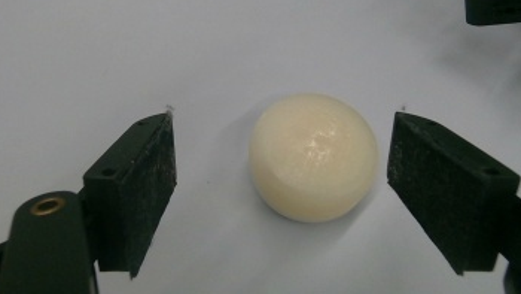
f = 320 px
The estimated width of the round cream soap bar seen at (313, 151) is 6 centimeters.
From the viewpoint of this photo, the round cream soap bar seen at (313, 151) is 16 centimeters away.
